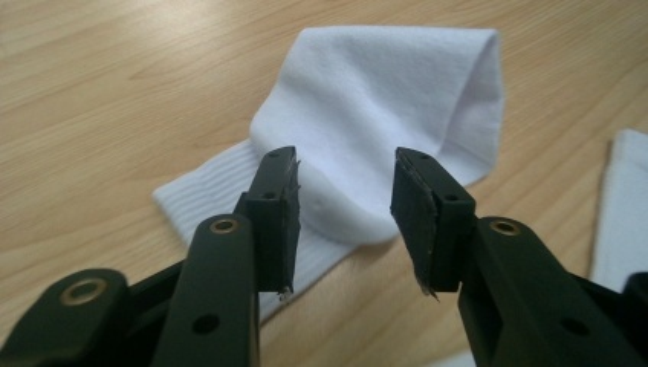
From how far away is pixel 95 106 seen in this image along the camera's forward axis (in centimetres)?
16.4

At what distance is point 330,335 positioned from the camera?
12.9 cm

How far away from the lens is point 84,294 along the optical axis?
5.9 cm

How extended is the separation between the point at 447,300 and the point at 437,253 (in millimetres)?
68

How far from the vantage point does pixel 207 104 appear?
0.17 m

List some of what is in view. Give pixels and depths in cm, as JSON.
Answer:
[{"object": "folded sock", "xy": [382, 115], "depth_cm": 15.3}]

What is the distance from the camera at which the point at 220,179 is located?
0.15m

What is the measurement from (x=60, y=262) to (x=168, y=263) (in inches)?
1.68

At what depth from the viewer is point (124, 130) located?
0.523 feet

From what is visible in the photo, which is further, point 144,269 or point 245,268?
point 144,269

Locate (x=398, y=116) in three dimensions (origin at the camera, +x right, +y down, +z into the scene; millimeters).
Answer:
(34, -31, 155)

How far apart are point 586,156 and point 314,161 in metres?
0.14

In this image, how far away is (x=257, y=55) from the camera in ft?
0.61

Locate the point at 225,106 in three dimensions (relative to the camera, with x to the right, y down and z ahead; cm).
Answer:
(-5.1, -4.0, 17.0)

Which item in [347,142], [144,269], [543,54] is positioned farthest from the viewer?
[543,54]

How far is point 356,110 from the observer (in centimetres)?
15.3

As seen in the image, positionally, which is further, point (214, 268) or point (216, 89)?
point (216, 89)

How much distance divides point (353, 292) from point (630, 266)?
123 millimetres
